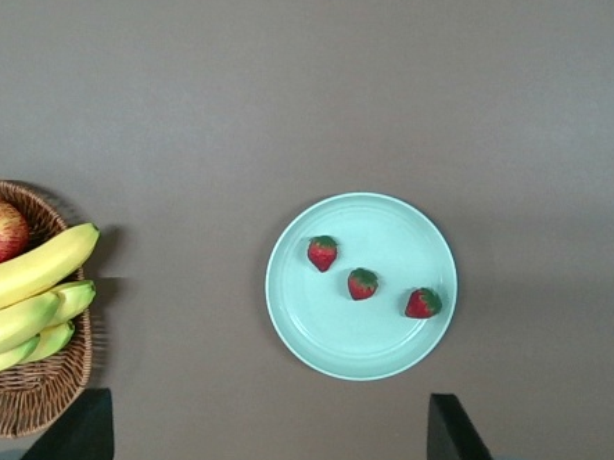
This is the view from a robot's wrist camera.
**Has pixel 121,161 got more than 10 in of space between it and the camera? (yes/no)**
yes

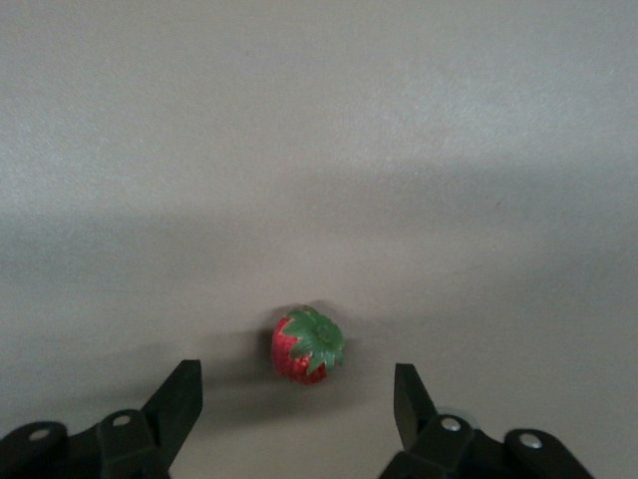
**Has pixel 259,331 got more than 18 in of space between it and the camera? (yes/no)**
no

